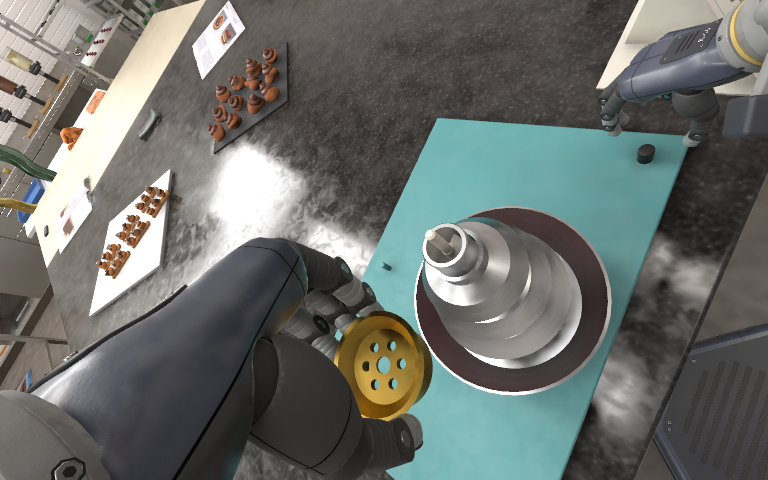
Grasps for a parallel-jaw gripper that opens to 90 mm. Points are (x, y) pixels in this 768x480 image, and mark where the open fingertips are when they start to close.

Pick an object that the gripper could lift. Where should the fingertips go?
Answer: [[627, 157], [664, 156]]

